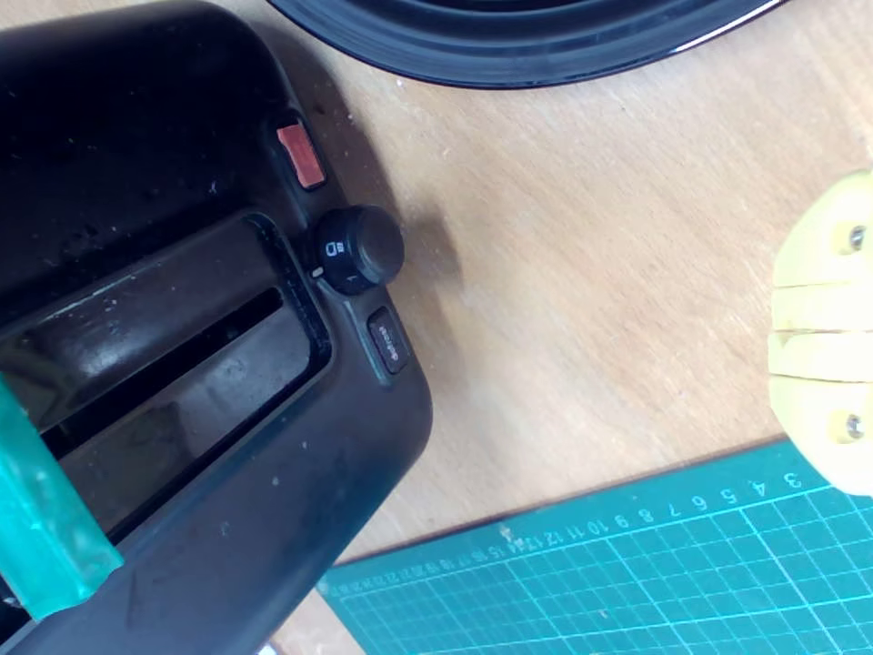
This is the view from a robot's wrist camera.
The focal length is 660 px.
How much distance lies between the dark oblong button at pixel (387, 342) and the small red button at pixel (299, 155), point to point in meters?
0.093
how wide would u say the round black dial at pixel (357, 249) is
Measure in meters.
0.041
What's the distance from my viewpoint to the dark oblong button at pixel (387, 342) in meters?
0.315
